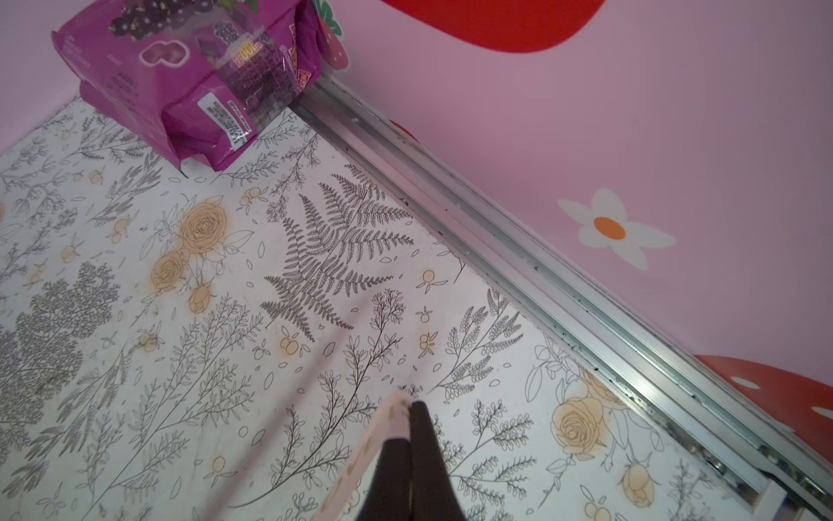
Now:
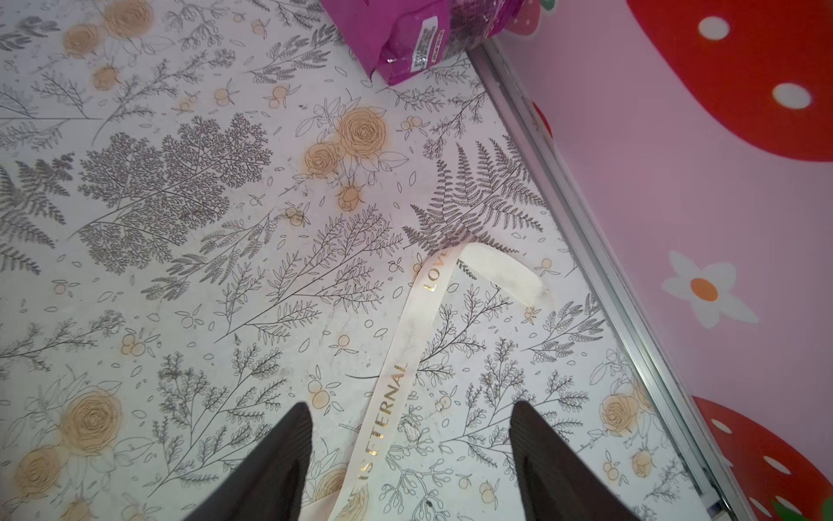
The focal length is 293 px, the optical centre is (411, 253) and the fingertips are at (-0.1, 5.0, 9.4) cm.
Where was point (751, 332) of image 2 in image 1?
[679, 258]
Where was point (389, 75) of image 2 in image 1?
[215, 162]
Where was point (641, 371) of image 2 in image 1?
[600, 354]
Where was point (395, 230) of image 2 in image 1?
[253, 312]
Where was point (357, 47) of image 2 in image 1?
[161, 152]
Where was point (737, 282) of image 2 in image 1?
[628, 207]
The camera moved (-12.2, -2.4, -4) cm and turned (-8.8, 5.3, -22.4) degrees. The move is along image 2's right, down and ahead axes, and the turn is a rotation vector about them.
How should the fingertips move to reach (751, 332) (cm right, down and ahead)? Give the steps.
Same point in image 1: (679, 258)
Lens distortion: small
Without the rotation = (679, 258) rotated by (8.8, -5.3, 22.4) degrees = (618, 304)
Parallax in x = 618 − 751 = -133 px
Pixels from centre = 618 − 411 = 207 px
Depth = (focal length × move right − pixels from centre × move ahead) / parallax = (293 × (-12.2) − 207 × (-4)) / (-133) = (-3574.6 − (-828)) / (-133) = -2746.6 / (-133) = 20.7 cm
Right of the camera ≈ 24.1 cm
Down from the camera ≈ 5.2 cm
From the fingertips = (right, down, depth) − fingertips = (24.1, 5.2, 20.7) − (-0.1, 5.0, 9.4) = (24.2, 0.2, 11.3) cm
Between the fingers? no
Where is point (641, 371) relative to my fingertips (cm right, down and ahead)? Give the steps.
Same point in image 1: (600, 354)
Lens distortion: small
Without the rotation = (600, 354) rotated by (8.8, -5.3, 22.4) degrees = (517, 356)
Parallax in x = 517 − 641 = -124 px
Pixels from centre = 517 − 411 = 106 px
Depth = (focal length × move right − pixels from centre × move ahead) / parallax = (293 × (-12.2) − 106 × (-4)) / (-124) = (-3574.6 − (-424)) / (-124) = -3150.6 / (-124) = 25.4 cm
Right of the camera ≈ 20.0 cm
Down from the camera ≈ 9.6 cm
From the fingertips = (right, down, depth) − fingertips = (20.0, 9.6, 25.4) − (-0.1, 5.0, 9.4) = (20.1, 4.6, 16.0) cm
Between the fingers? no
